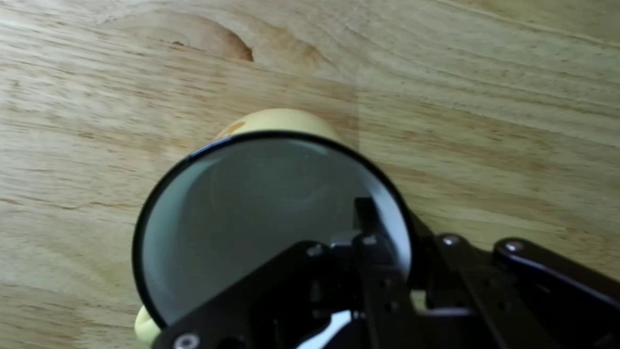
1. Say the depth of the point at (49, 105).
20.4 centimeters
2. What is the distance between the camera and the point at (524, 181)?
22.0 centimeters
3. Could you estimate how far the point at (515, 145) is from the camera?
21.4 centimeters
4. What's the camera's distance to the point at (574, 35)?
20.0 centimeters
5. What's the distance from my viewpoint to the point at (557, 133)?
21.3 centimeters
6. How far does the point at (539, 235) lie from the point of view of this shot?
22.9 centimeters
